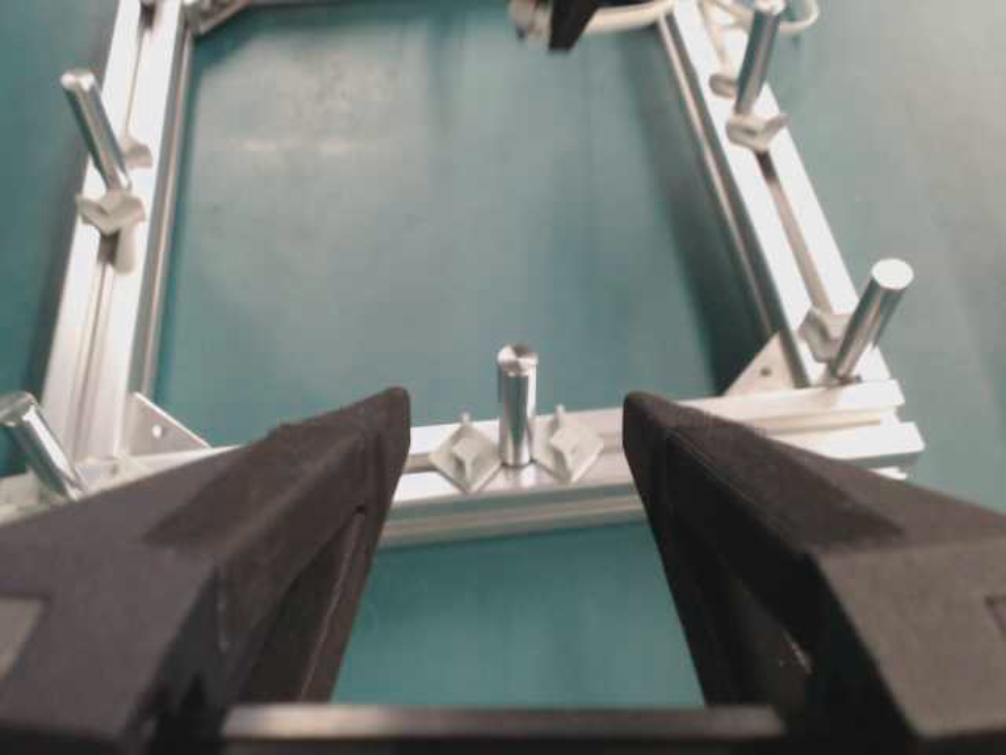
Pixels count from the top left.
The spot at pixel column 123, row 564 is 26 centimetres above the work surface.
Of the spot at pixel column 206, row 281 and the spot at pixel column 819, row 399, the spot at pixel column 206, row 281 is lower.
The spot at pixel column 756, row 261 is 2 centimetres above the work surface.
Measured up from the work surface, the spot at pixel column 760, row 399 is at 3 centimetres.
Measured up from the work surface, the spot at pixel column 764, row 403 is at 3 centimetres.
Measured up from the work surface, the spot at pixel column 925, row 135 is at 0 centimetres.
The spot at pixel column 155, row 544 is 26 centimetres above the work surface.
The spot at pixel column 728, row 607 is 22 centimetres above the work surface.
